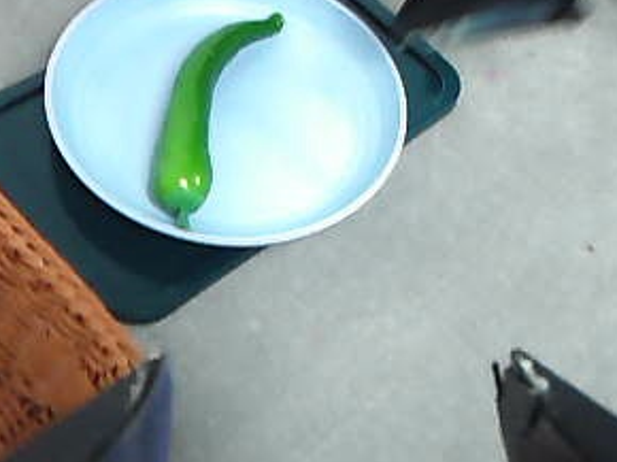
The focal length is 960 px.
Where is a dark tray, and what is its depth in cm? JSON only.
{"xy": [145, 273], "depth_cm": 49.4}
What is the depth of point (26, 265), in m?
0.421
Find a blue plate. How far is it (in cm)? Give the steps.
Location: (307, 116)
Edges: (45, 106), (405, 106)
Size in the image = 405 − 45 = 360 px
Physical size ≈ 20.2 cm
Distance = focal length × physical size ÷ size in the image = 960 × 20.2 ÷ 360 = 53.9 cm
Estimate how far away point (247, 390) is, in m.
0.472
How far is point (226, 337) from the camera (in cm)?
48.6
